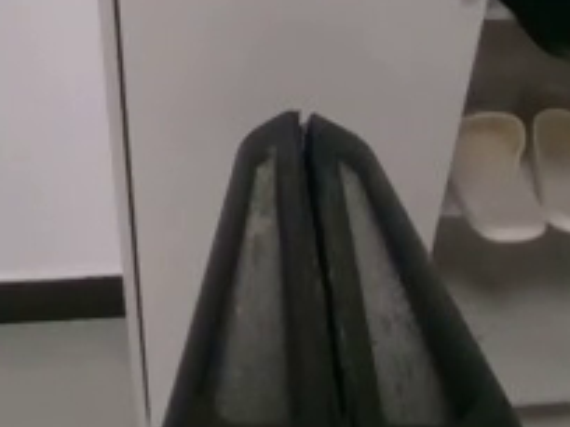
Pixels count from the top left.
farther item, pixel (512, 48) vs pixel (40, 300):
pixel (40, 300)
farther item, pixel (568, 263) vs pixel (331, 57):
pixel (568, 263)
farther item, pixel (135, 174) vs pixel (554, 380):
pixel (554, 380)
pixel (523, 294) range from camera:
40.6 in
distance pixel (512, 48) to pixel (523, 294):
10.8 in
